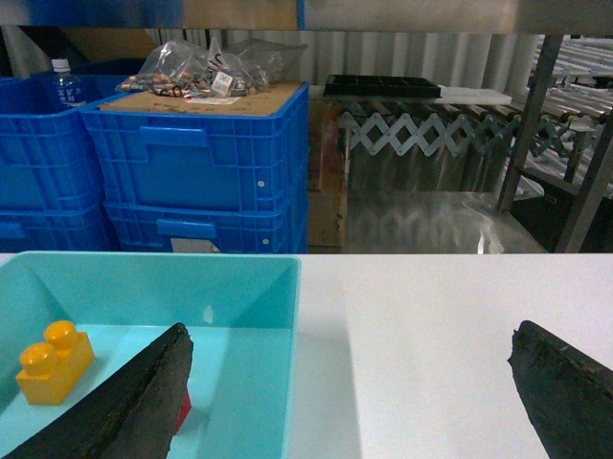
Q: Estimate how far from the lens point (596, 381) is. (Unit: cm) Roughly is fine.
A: 8
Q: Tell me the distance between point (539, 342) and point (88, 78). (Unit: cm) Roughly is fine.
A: 108
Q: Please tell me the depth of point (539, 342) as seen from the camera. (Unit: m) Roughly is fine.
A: 0.09
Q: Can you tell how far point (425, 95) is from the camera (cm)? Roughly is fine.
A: 155
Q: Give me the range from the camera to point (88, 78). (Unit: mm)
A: 905
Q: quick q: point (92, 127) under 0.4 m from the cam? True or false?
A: false
